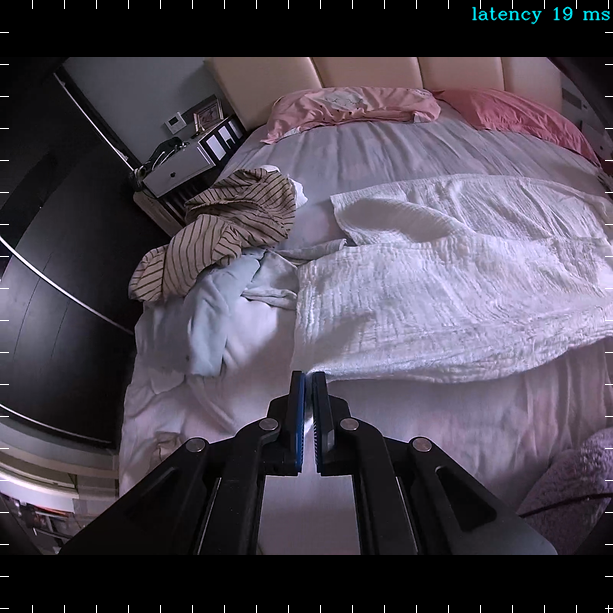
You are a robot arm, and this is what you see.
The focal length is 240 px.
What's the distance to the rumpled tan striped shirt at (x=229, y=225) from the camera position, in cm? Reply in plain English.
30.2 cm from the camera.
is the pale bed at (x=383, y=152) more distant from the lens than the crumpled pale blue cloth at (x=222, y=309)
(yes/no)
yes
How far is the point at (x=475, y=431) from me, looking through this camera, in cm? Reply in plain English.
That's 18.0 cm.
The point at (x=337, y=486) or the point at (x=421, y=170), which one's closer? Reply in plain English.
The point at (x=337, y=486), I think.
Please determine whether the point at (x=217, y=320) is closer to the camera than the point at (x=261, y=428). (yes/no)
no
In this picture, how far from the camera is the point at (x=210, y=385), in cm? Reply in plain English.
25.7 cm from the camera.
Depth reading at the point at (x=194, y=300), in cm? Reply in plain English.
Roughly 25.7 cm from the viewpoint.
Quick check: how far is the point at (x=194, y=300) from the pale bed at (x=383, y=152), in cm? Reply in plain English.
They're about 52.7 cm apart.
